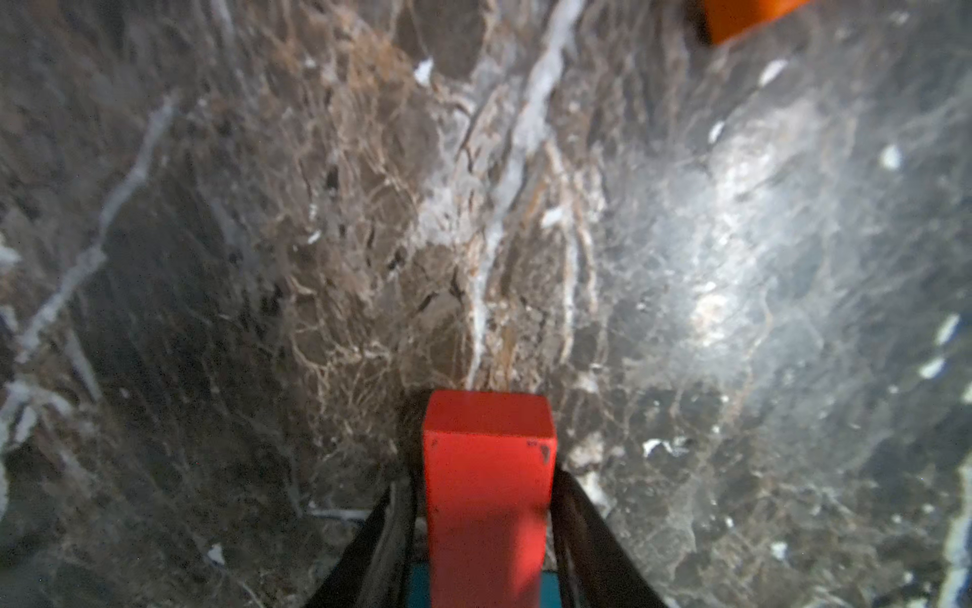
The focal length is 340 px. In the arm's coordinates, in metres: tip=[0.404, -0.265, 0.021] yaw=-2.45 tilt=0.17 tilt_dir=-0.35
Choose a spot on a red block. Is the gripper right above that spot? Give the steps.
Red block: pixel (489, 500)
Where the gripper would land: (477, 488)
Error right in the picture ≈ 0.004 m
Error up in the picture ≈ 0.011 m (measured in the arm's xy plane; from this camera angle, the point appears below the landing spot)
Picture right, in the arm's axes = (cos(yaw), sin(yaw)) = (cos(-2.45), sin(-2.45)) = (-0.770, -0.638)
Picture up, in the arm's axes = (-sin(yaw), cos(yaw)) = (0.638, -0.770)
Move = error right × picture right + error up × picture up = 0.004 × (-0.770, -0.638) + 0.011 × (0.638, -0.770) = (0.004, -0.011) m
Target = tip + move = (0.404, -0.265) + (0.004, -0.011) = (0.408, -0.276) m
Distance to move = √(0.004² + (-0.011)²) = 0.012 m
Lined up (within 0.02 m)? 0.012 < 0.02, so yes
